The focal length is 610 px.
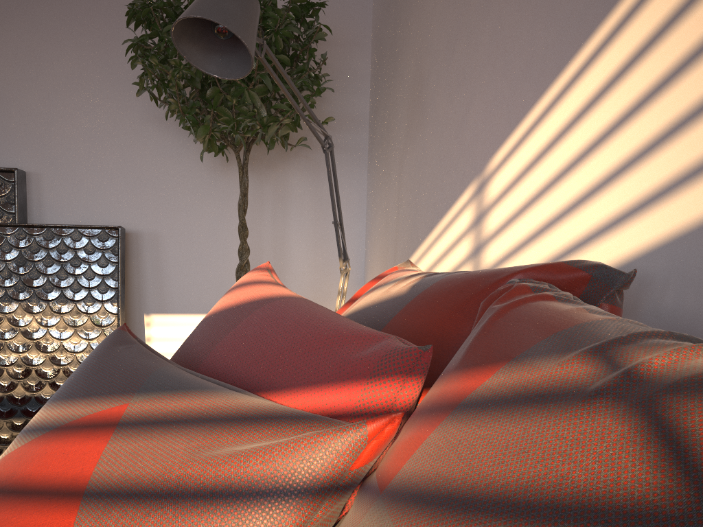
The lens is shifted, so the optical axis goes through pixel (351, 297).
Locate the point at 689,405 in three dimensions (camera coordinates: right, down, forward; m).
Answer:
(0.18, 0.06, 0.33)

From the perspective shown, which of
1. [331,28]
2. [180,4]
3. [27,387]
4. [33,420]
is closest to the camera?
[33,420]

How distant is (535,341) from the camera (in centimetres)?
51

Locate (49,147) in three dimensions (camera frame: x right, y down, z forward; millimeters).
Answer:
(-1301, -643, 2621)

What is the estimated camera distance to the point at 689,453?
0.99 ft

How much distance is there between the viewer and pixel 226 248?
2.79 metres

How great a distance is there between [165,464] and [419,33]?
173cm

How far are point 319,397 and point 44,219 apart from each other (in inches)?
95.1

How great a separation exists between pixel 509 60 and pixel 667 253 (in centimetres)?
65

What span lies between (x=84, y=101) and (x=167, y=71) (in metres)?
0.78

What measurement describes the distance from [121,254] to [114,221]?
239 mm

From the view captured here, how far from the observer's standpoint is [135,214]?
2709mm

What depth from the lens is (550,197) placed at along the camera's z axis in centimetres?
105

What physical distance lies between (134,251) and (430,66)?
1598mm

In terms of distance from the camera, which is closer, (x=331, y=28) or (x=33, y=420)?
(x=33, y=420)

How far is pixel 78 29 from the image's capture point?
2.58 metres

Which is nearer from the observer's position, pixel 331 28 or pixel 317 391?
pixel 317 391

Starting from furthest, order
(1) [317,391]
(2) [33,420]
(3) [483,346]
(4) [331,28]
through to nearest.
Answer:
(4) [331,28], (2) [33,420], (1) [317,391], (3) [483,346]

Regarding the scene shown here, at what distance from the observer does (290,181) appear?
2.79m

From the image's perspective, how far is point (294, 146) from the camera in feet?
8.51

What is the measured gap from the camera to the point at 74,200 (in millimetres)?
2665

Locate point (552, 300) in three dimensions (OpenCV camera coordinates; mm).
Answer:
(203, 4, 613)

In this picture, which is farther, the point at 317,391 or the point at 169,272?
the point at 169,272
